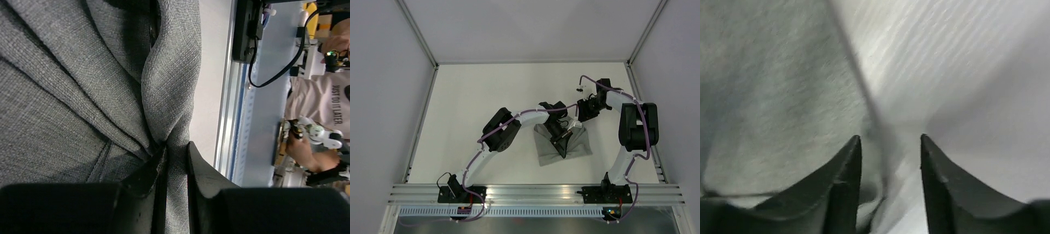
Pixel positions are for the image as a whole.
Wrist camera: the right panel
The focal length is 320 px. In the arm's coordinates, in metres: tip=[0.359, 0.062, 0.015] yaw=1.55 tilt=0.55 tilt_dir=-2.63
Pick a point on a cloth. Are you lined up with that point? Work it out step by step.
Cloth: pixel (724, 48)
Going straight down, the gripper lands at: (894, 132)
Error right in the picture: about -0.096 m
Error up in the picture: about 0.036 m
Picture right, in the arm's axes = (cos(yaw), sin(yaw)) = (cos(1.55), sin(1.55)) = (0.021, 1.000)
Picture up, in the arm's axes = (-sin(yaw), cos(yaw)) = (-1.000, 0.021)
Move = error right * picture right + error up * picture up = -0.096 * (0.021, 1.000) + 0.036 * (-1.000, 0.021) = (-0.038, -0.095) m
Target = tip + move = (0.359, 0.062) + (-0.038, -0.095) = (0.321, -0.033) m
Distance to move = sqrt((-0.038)^2 + (-0.095)^2) = 0.102 m
Lined up (within 0.02 m)? 0.102 >= 0.02, so no
